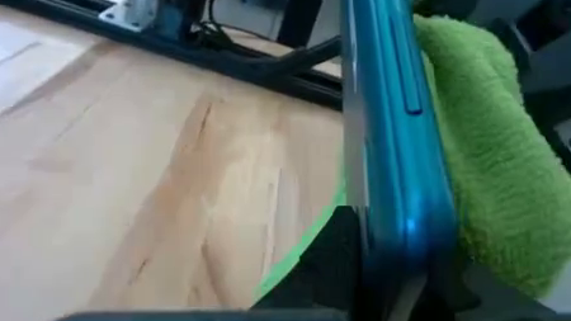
[request] I'd like to know the distance between the dark tablet near <390, 138> and the surface at <363, 264>.
[reply] 2.5 cm
[request] I'd like to know the distance between the surface at <79, 9> and the surface at <111, 81>.
[reply] 14.4 cm
[request] I'd like to know the distance between the surface at <57, 211> and the surface at <241, 48>.
[reply] 37.3 cm
[request] I'd like to know the distance between the surface at <138, 284> and the surface at <78, 9>.
[reply] 41.5 cm
